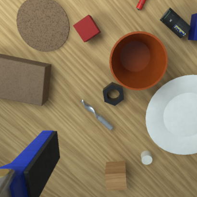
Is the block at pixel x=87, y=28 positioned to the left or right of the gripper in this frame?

With the gripper as reference, the block at pixel x=87, y=28 sits to the left.

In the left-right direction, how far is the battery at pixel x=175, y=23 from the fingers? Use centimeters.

The arm's lateral step to align the jaws with the battery at pixel x=175, y=23 is 7.5 cm right.

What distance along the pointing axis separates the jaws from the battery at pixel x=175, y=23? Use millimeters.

Moving straight along its axis, the tool tip reaches the level of the battery at pixel x=175, y=23 after 270 mm.

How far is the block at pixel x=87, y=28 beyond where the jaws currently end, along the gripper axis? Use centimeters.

In the gripper's forward direction, the gap from the tips to the block at pixel x=87, y=28 measures 26.0 cm.

